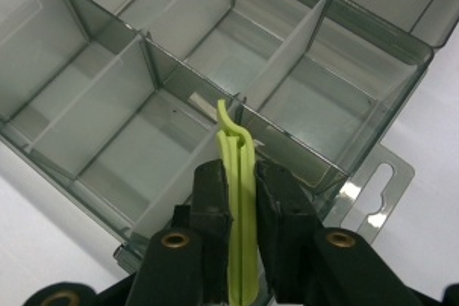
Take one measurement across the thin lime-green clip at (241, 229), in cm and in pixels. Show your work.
Actual size ≈ 4.7 cm
Opposite edges: (234, 123), (247, 305)
Apparent size = √((247 - 234)² + (305 - 123)²) = 182 px
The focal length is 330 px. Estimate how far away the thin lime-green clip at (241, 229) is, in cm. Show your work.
Distance = focal length × actual size / apparent size = 330 × 4.7 / 182 = 8.5 cm
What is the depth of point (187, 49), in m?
0.169
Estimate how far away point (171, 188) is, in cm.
10.1
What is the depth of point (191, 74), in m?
0.128
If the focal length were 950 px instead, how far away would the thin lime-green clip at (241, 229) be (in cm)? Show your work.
Distance = focal length × actual size / apparent size = 950 × 4.7 / 182 = 24.5 cm
